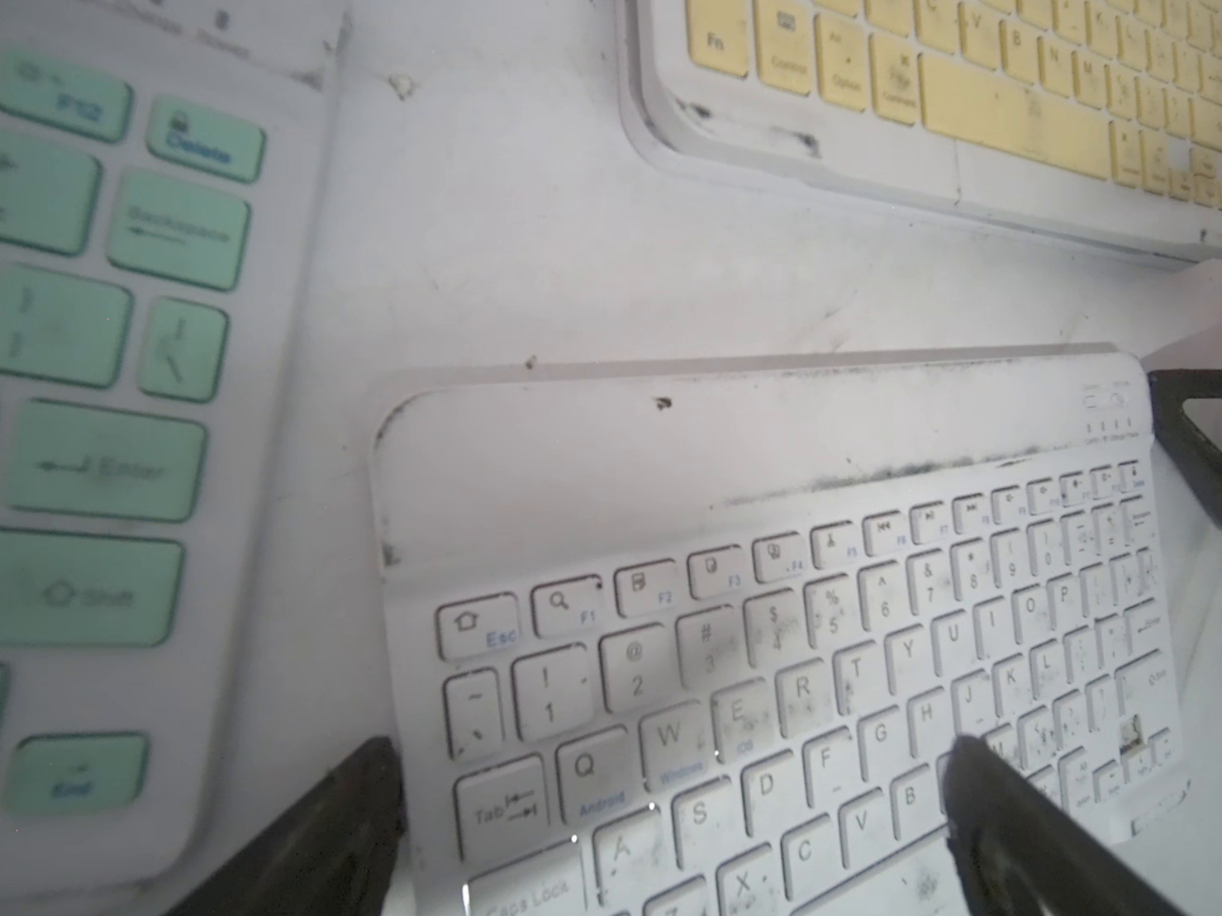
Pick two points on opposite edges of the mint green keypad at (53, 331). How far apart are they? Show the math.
Actual span ≈ 1.4 cm
Edges: (44, 378), (65, 275)
Span in pixels = √((65 − 44)² + (378 − 275)²) = 105 px
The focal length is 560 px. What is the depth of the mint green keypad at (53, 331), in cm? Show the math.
Distance from the camera = focal length × actual span / span in pixels = 560 × 1.4 / 105 = 7.5 cm
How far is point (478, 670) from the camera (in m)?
0.096
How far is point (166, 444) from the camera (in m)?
0.083
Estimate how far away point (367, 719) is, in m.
0.095
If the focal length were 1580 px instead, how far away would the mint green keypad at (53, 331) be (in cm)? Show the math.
Distance from the camera = focal length × actual span / span in pixels = 1580 × 1.4 / 105 = 21.1 cm
